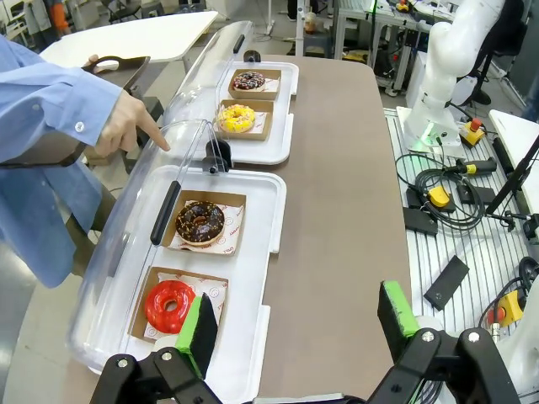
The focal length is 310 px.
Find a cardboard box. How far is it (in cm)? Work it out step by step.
Position in the image: (270, 75)
Opposite edges: (229, 83), (280, 85)
Apparent size = sqrt((280 - 229)**2 + (85 - 83)**2) = 51 px
Physical size ~ 14.7 cm
Distance = focal length * physical size / apparent size = 310 * 14.7 / 51 = 89.4 cm
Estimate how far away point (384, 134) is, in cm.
75.0
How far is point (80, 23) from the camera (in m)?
4.41
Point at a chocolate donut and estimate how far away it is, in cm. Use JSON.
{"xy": [249, 80], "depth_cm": 82.5}
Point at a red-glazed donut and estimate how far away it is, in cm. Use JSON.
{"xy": [167, 321], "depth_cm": 44.1}
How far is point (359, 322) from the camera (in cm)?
47.5
